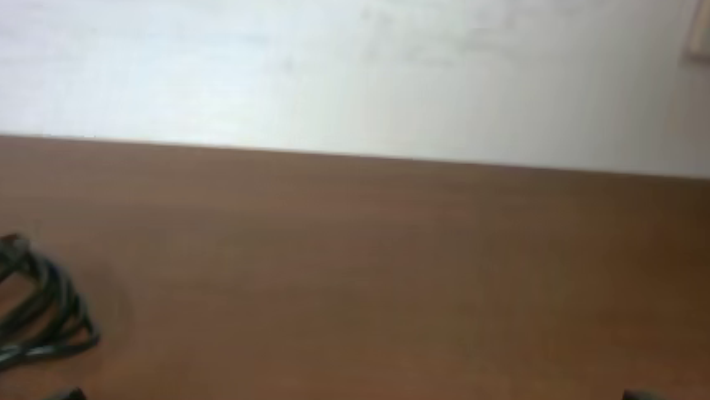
Input: Can you tell how far pixel (600, 336) is from the camera?
Output: Approximately 37.0 cm.
Input: Need depth of pixel (76, 275) from the camera.
Output: Approximately 39.9 cm.
Input: Okay, pixel (387, 141) versus pixel (217, 349): which one's closer to the camera?
Output: Pixel (217, 349).
Input: Depth of pixel (672, 88) from the viewer?
Output: Approximately 58.4 cm.
Input: Tell me the distance from the camera to pixel (667, 47).
Output: Approximately 56.3 cm.
Input: Less than 20 cm from the camera: is that where pixel (175, 166) is? Yes or no?
Output: No.
